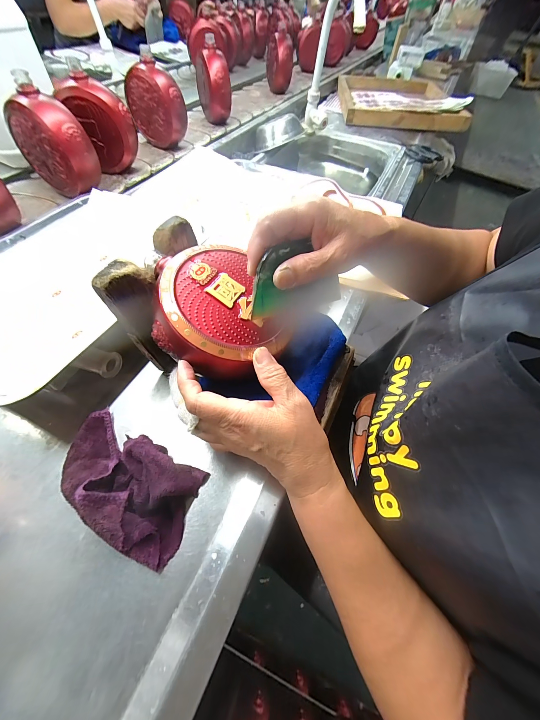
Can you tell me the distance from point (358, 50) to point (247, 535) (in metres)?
2.18

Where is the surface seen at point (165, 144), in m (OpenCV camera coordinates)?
(-0.264, -0.541, 0.667)

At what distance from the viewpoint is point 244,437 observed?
8.08 inches

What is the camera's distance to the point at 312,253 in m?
0.21

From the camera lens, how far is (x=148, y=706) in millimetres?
185

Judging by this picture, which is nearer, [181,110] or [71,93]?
[71,93]

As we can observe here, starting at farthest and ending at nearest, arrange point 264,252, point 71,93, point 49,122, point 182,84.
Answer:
point 182,84 → point 71,93 → point 49,122 → point 264,252

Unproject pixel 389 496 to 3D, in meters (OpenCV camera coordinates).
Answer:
(0.093, 0.106, 0.206)

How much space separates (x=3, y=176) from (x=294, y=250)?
673 mm

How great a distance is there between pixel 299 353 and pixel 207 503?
0.587 ft

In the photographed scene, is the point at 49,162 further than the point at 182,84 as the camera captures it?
No

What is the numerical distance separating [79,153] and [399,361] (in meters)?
0.59

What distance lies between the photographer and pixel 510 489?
0.465 feet

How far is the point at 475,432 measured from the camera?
0.15 metres

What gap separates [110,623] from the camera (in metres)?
0.21

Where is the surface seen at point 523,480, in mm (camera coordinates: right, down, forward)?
(132, 63, 138)

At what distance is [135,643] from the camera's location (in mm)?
205

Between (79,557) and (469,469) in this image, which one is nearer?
(469,469)

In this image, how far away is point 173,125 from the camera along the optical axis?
623 millimetres

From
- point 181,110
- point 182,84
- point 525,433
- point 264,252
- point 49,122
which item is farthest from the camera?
point 182,84

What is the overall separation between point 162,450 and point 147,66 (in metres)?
0.79

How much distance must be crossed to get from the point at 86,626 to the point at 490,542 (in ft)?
0.97

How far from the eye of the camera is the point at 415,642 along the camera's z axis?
0.597ft
